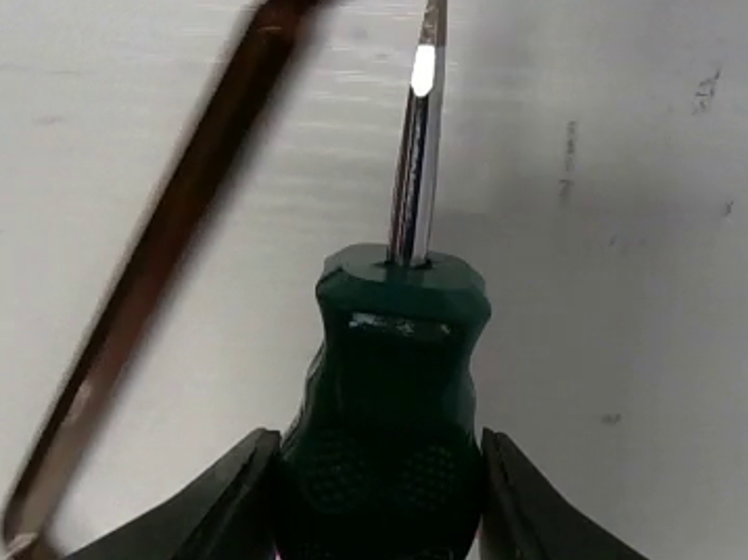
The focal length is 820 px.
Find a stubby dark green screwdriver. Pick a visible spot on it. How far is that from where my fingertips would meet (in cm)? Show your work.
Where the fingertips would meet: pixel (381, 450), depth ≈ 14.9 cm
Stubby dark green screwdriver: pixel (381, 456), depth ≈ 11.7 cm
Ahead = object depth − fingertip depth = 11.7 − 14.9 = -3.2 cm
Right of the fingertips ≈ 0.1 cm
Down from the fingertips ≈ -0.3 cm
Distance = √(ahead² + right² + down²) = √((-3.2)² + 0.1² + (-0.3)²) = 3.2 cm
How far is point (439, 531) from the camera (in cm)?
12.1
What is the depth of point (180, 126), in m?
0.153
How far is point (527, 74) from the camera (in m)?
0.140
